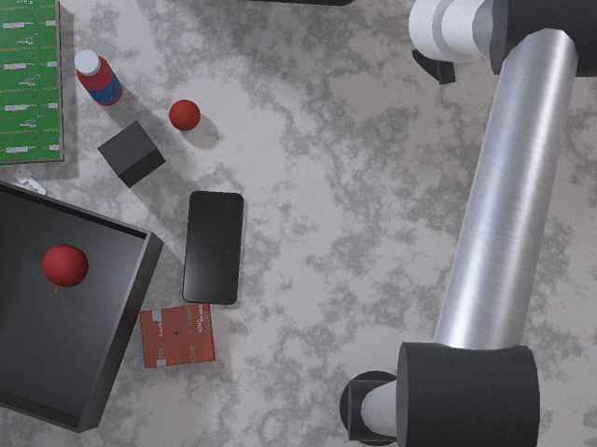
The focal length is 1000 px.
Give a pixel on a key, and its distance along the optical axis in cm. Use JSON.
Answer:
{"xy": [26, 177], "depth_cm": 136.6}

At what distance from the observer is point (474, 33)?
0.852 m

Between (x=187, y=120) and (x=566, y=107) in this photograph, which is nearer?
(x=566, y=107)

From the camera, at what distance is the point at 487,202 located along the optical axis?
2.259 ft

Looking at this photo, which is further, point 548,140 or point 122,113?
point 122,113

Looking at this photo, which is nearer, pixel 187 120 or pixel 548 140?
pixel 548 140

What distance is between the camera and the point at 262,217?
136.3 centimetres

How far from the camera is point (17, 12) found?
137.0 cm

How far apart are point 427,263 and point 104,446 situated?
49.6cm

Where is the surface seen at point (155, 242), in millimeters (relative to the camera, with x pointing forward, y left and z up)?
(1287, 185, -25)

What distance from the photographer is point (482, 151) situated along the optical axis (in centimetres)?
73.1

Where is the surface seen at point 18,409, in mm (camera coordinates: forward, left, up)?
(1208, 339, -225)

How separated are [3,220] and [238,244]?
32.2 centimetres

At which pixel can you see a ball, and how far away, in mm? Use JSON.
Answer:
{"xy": [185, 115], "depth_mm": 1339}

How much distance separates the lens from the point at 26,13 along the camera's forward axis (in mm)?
1370

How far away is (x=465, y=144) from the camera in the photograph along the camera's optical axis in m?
1.378

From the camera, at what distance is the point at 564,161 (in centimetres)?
137.5

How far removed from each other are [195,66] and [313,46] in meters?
0.168

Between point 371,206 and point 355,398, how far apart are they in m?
0.289
